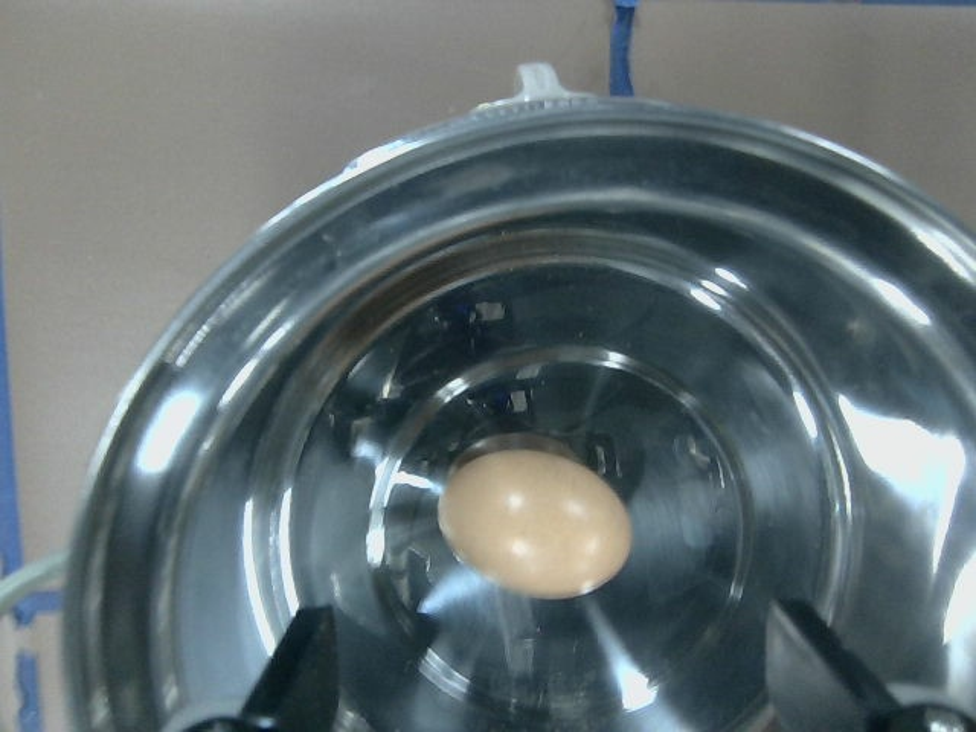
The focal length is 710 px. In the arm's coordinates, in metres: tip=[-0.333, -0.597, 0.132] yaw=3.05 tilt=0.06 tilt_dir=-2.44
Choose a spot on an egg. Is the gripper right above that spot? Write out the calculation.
Egg: pixel (529, 517)
Spot straight below the gripper: (527, 549)
Offset right in the image: about 0.000 m
Offset up in the image: about 0.009 m
Image right, in the arm's axes = (cos(yaw), sin(yaw)) = (cos(3.05), sin(3.05)) = (-0.996, 0.091)
Image up, in the arm's axes = (-sin(yaw), cos(yaw)) = (-0.091, -0.996)
Move = offset right * image right + offset up * image up = 0.000 * (-0.996, 0.091) + 0.009 * (-0.091, -0.996) = (-0.001, -0.009) m
New position = tip + move = (-0.333, -0.597) + (-0.001, -0.009) = (-0.334, -0.606) m
Distance to move = sqrt((-0.001)^2 + (-0.009)^2) = 0.009 m
Lined up (within 0.02 m)? 0.009 < 0.02, so yes
